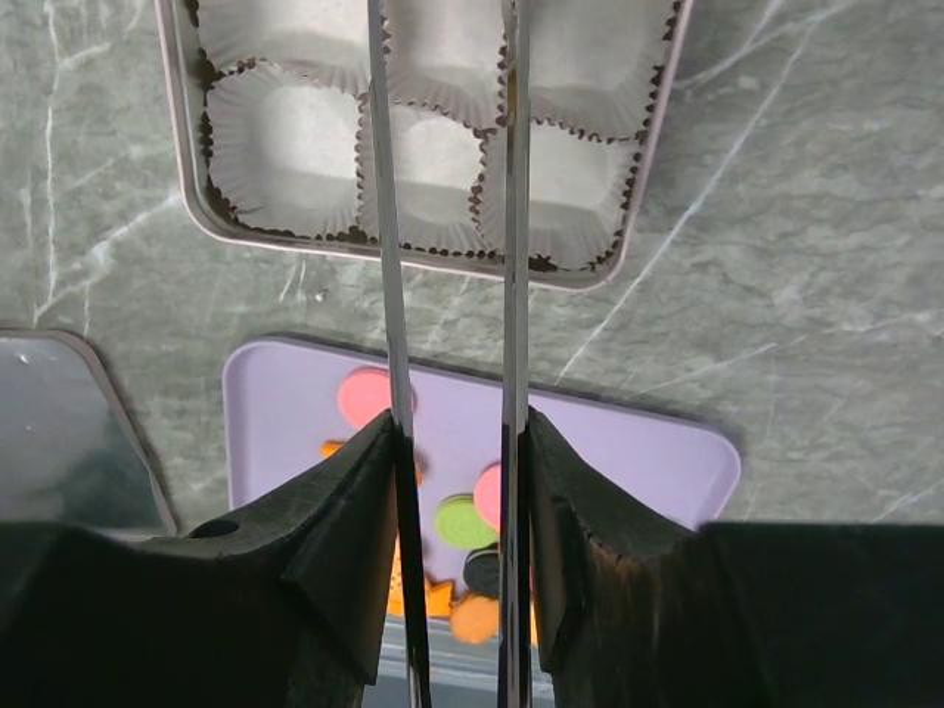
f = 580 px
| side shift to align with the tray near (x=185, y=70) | Left by 0.110 metres. |
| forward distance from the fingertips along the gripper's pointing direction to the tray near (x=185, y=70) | 0.141 metres. |
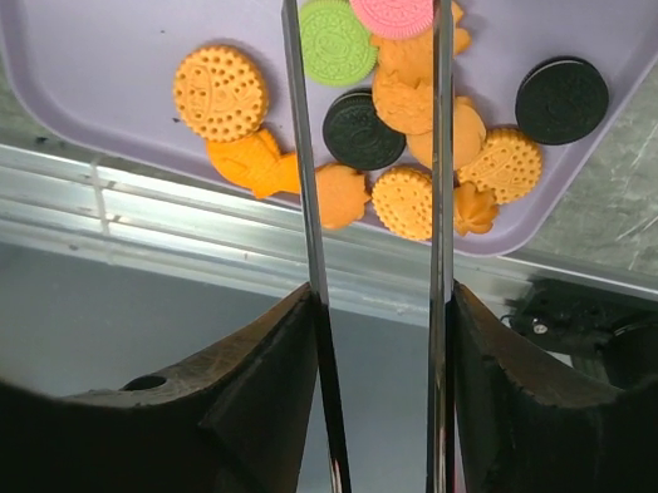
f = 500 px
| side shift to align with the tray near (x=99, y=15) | Left by 0.147 metres. |
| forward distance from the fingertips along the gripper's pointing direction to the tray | 0.157 metres. |
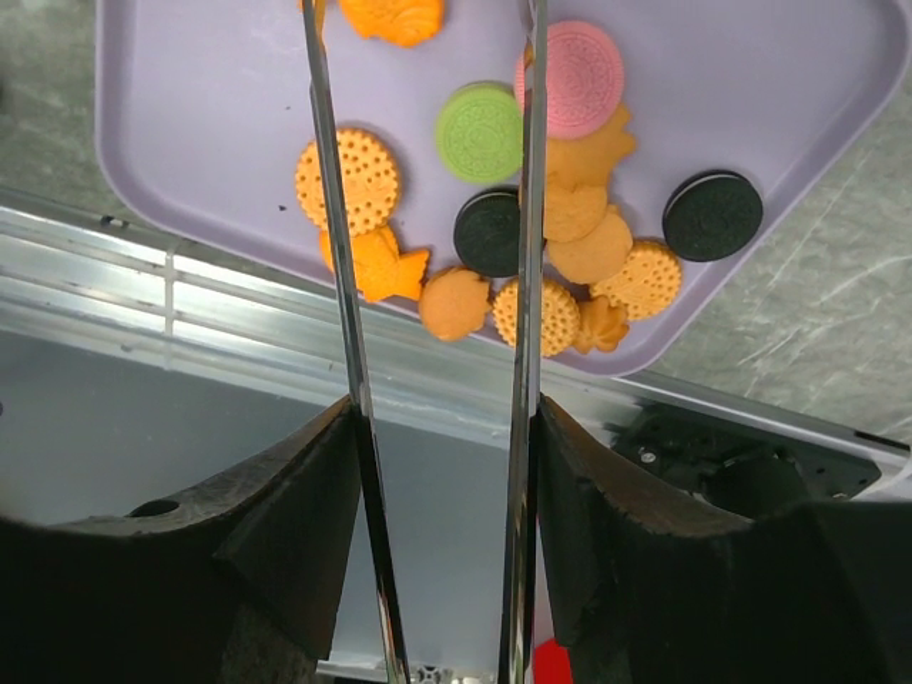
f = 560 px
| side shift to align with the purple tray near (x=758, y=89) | Right by 0.131 metres. |
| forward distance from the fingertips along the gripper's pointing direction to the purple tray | 0.158 metres. |
